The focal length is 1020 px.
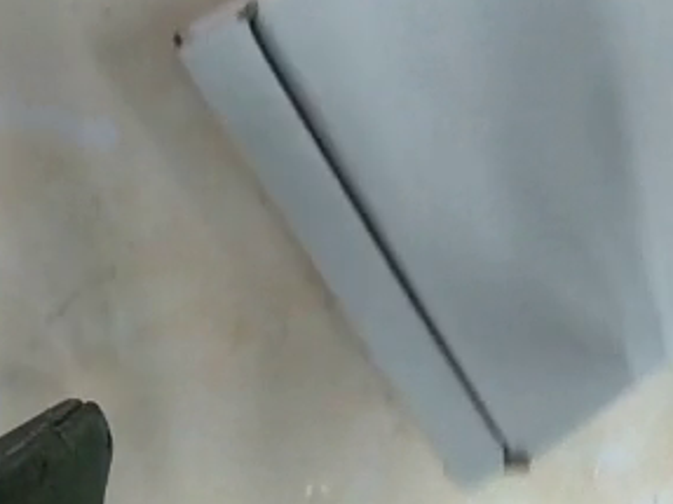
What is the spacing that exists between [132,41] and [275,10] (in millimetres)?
31

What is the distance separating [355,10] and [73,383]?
0.074 m

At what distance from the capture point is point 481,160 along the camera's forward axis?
0.473 ft

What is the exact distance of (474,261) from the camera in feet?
0.485

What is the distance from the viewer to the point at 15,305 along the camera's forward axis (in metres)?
0.157

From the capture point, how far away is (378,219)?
0.469 ft

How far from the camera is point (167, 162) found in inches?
6.23

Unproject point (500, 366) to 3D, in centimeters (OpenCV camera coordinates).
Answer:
(2.5, 1.8, 15.3)

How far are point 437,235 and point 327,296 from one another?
0.103 feet

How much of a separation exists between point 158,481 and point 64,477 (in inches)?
1.56

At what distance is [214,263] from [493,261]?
4.5cm

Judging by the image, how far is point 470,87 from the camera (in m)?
0.141

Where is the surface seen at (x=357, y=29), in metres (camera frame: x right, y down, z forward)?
(0.003, -0.029, 0.135)

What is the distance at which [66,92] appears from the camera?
0.500 ft

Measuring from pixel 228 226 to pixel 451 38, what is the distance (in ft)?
0.157

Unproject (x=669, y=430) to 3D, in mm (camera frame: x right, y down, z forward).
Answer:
(66, 35, 196)

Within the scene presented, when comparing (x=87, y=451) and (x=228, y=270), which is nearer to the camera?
(x=87, y=451)

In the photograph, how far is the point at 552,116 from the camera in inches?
5.73

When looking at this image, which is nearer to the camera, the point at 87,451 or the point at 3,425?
the point at 87,451

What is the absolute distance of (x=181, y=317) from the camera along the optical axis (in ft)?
0.540

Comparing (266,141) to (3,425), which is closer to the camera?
(266,141)
